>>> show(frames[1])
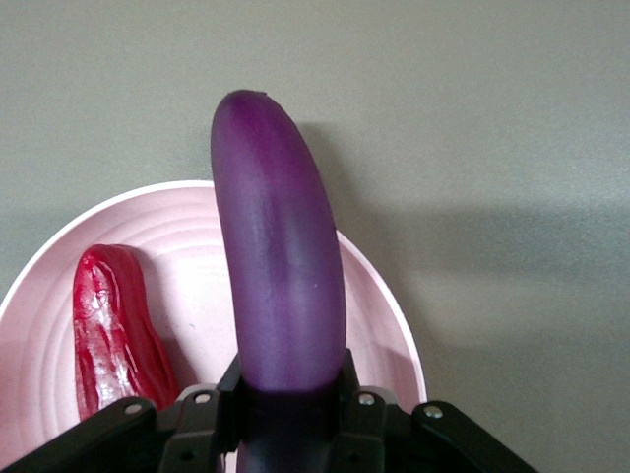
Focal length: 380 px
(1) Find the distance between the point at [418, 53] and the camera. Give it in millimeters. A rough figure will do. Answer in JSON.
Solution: {"answer_mm": 172}
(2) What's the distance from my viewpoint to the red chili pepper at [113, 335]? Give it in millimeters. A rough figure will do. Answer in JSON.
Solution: {"answer_mm": 157}
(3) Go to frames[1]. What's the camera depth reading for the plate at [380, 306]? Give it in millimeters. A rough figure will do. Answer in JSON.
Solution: {"answer_mm": 153}
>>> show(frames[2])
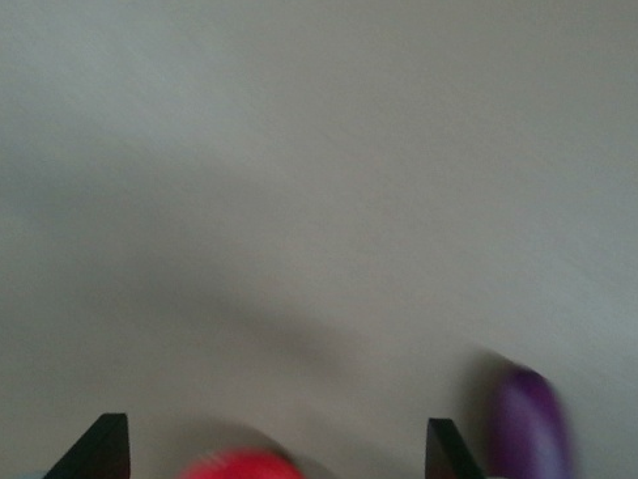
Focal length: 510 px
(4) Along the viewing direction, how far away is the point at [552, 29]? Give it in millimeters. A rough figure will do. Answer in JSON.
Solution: {"answer_mm": 252}
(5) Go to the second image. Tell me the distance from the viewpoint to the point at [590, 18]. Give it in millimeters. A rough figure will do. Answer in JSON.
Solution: {"answer_mm": 251}
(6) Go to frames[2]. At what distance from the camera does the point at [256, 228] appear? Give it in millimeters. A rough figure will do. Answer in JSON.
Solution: {"answer_mm": 265}
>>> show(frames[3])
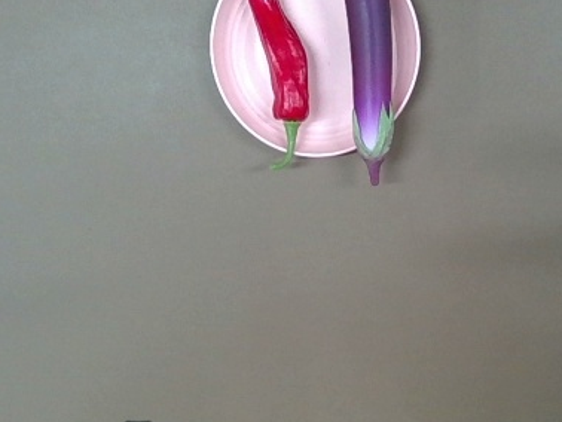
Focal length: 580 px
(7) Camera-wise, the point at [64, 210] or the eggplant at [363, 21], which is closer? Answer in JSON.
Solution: {"answer": "eggplant at [363, 21]"}
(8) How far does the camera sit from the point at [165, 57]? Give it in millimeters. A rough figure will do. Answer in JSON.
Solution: {"answer_mm": 599}
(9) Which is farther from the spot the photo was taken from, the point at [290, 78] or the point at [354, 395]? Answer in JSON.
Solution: {"answer": "point at [354, 395]"}
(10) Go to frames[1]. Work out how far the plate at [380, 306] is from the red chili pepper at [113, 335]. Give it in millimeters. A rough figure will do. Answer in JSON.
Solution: {"answer_mm": 111}
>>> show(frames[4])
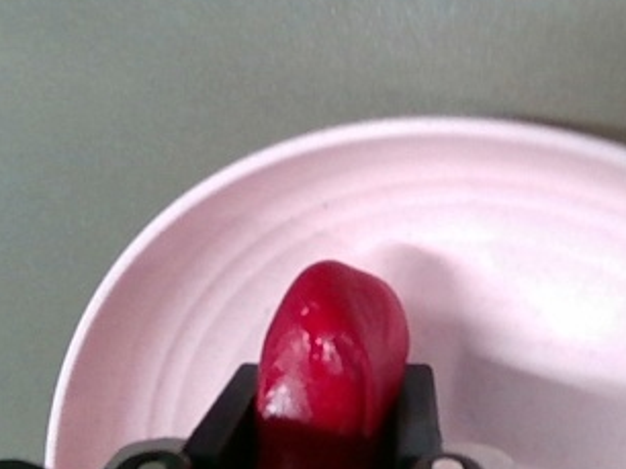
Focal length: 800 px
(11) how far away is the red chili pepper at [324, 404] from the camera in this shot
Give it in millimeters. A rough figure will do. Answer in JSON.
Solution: {"answer_mm": 130}
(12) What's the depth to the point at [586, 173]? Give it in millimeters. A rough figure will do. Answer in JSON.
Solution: {"answer_mm": 129}
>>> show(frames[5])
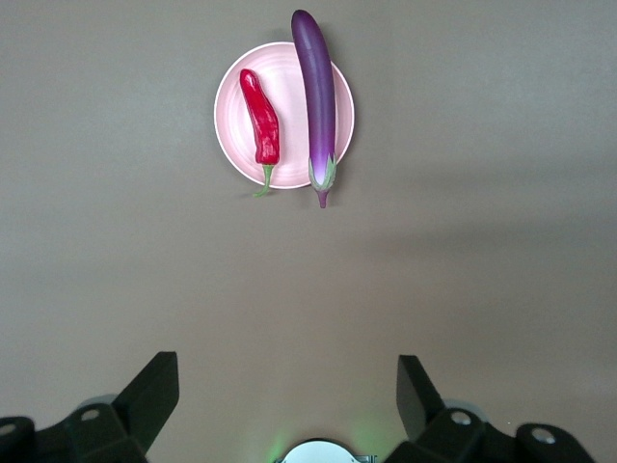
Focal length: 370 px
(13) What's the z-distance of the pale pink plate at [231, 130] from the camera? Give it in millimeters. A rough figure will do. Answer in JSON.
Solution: {"answer_mm": 540}
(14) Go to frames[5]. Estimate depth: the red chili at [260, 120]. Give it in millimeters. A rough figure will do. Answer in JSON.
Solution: {"answer_mm": 509}
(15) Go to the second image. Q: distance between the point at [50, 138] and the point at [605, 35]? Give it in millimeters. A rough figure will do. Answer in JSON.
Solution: {"answer_mm": 290}
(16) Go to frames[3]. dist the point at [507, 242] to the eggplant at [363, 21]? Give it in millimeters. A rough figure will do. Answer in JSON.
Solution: {"answer_mm": 266}
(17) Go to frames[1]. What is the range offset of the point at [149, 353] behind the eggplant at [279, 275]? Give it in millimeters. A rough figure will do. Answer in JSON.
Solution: {"answer_mm": 59}
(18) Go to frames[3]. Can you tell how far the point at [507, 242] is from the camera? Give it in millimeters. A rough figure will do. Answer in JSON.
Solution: {"answer_mm": 573}
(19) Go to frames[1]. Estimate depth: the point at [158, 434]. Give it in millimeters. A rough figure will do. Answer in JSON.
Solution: {"answer_mm": 107}
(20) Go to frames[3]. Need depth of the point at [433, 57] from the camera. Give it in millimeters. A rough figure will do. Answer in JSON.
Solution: {"answer_mm": 553}
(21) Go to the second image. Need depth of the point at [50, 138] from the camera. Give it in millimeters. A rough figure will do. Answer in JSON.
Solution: {"answer_mm": 274}
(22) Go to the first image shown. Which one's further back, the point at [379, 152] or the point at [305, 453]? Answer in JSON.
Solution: {"answer": "point at [379, 152]"}
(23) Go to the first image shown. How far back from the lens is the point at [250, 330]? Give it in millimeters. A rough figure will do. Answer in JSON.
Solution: {"answer_mm": 111}
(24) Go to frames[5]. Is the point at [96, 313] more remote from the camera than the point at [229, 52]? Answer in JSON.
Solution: {"answer": true}
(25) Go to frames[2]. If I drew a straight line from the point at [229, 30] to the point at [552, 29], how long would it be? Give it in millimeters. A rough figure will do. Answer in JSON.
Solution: {"answer_mm": 162}
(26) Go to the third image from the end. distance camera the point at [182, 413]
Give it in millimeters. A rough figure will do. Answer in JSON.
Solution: {"answer_mm": 675}
